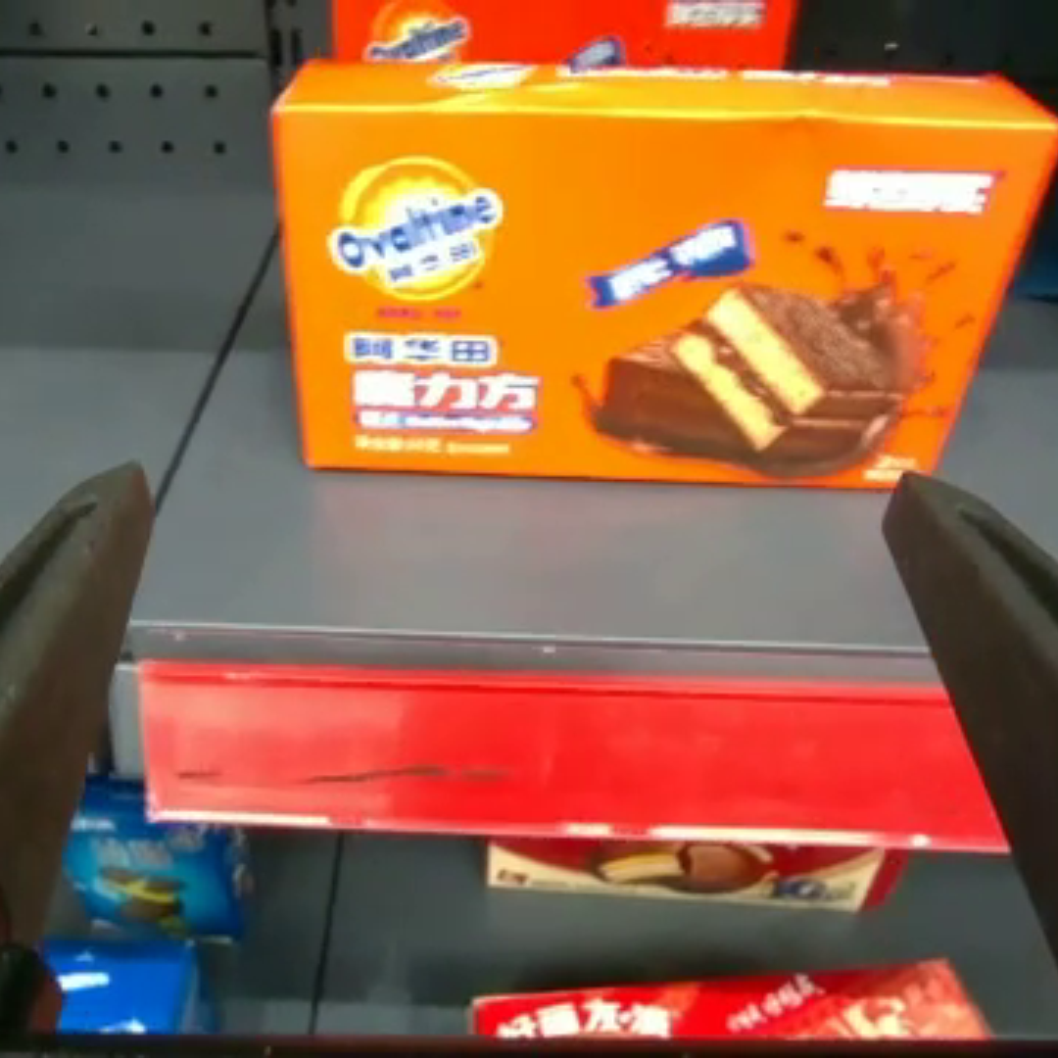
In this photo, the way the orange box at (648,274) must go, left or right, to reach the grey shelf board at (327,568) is left.
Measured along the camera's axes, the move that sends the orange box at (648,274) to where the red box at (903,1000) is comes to 0.173 m to the right, 0.299 m down and 0.228 m forward.
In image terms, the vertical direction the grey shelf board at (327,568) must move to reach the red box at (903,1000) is down.
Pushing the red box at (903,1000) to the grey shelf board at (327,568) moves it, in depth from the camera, closer
